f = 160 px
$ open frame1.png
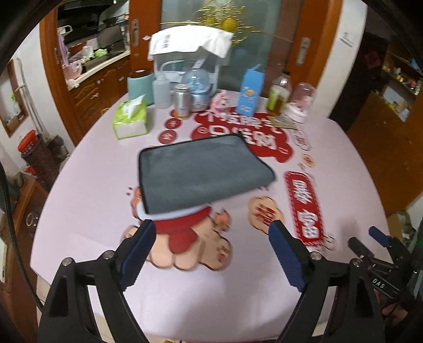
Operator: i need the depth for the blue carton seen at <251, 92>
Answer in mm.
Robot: approx. 484 mm
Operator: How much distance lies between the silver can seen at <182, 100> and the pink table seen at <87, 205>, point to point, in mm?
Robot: approx. 394 mm
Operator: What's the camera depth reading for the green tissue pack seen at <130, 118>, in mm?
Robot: approx. 399 mm
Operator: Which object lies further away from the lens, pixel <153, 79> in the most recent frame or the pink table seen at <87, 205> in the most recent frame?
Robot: pixel <153, 79> in the most recent frame
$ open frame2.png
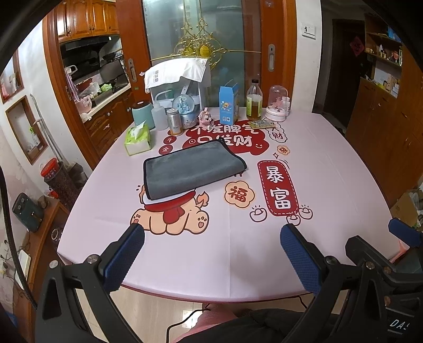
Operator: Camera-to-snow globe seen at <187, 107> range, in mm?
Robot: approx. 653 mm
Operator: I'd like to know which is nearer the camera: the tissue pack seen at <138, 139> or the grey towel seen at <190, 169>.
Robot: the grey towel
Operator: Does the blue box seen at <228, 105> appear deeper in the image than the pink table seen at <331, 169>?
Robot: yes
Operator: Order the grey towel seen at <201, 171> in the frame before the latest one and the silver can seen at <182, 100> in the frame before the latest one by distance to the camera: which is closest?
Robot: the grey towel
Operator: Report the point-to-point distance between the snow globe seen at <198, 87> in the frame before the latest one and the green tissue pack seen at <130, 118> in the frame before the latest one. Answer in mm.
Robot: approx. 246 mm
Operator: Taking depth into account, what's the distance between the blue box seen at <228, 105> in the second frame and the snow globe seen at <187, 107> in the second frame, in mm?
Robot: approx. 182 mm
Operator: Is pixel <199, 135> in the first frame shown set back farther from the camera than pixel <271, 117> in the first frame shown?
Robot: no
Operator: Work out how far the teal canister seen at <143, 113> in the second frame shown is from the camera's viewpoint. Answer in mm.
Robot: approx. 662 mm
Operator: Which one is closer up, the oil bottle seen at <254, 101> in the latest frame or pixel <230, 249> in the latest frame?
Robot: pixel <230, 249> in the latest frame
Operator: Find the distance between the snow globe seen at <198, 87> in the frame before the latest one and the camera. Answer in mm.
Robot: approx. 486 mm
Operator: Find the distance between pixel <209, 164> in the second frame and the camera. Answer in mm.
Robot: approx. 500 mm
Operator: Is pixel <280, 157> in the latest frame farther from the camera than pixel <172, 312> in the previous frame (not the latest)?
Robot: yes
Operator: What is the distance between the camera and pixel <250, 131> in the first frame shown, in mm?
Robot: approx. 506 mm
